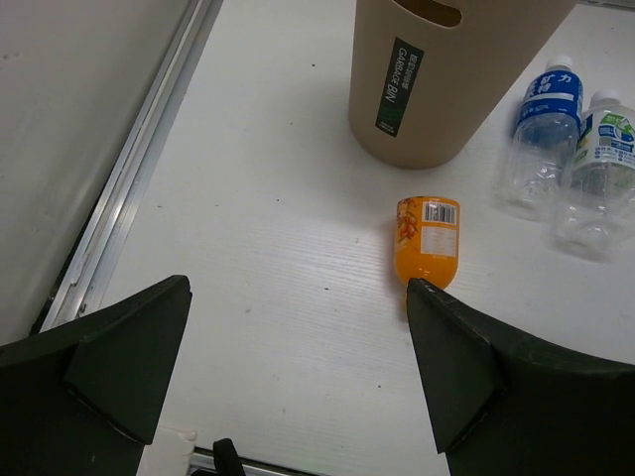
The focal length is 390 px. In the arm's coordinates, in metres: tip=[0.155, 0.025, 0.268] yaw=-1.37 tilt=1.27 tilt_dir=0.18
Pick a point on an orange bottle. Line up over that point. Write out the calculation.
Orange bottle: at (427, 232)
Where the gripper would land: (292, 356)
Offset right in the image ≈ 0.126 m
Offset up in the image ≈ 0.107 m
Image right, in the arm's axes = (cos(yaw), sin(yaw)) = (cos(-1.37), sin(-1.37)) = (0.199, -0.980)
Image up, in the arm's axes = (-sin(yaw), cos(yaw)) = (0.980, 0.199)
Move = offset right · image right + offset up · image up = 0.126 · (0.199, -0.980) + 0.107 · (0.980, 0.199) = (0.130, -0.102) m
New position = tip + move = (0.155, 0.025) + (0.130, -0.102) = (0.285, -0.077) m
Length of the move = √(0.130² + (-0.102)²) = 0.165 m
Lined up to begin with (within 0.02 m)? 0.165 ≥ 0.02, so no
